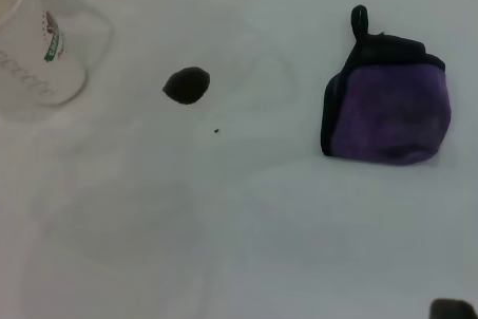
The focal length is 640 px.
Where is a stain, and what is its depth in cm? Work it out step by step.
Location: (188, 85)
Endpoints: (176, 101), (198, 67)
Size in pixels = √((198 - 176)² + (101 - 67)²) = 40 px
Real size ≈ 4.1 cm
Depth = focal length · real size / size in pixels = 640 · 4.1 / 40 = 65.6 cm
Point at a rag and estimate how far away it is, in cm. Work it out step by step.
Location: (390, 109)
Endpoints: (334, 77), (451, 116)
Size in pixels = √((451 - 334)² + (116 - 77)²) = 123 px
Real size ≈ 11.4 cm
Depth = focal length · real size / size in pixels = 640 · 11.4 / 123 = 59.3 cm
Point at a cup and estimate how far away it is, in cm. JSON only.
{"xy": [27, 45], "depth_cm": 55.9}
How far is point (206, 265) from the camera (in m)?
0.521
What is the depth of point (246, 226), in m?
0.536
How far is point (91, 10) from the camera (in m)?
0.681
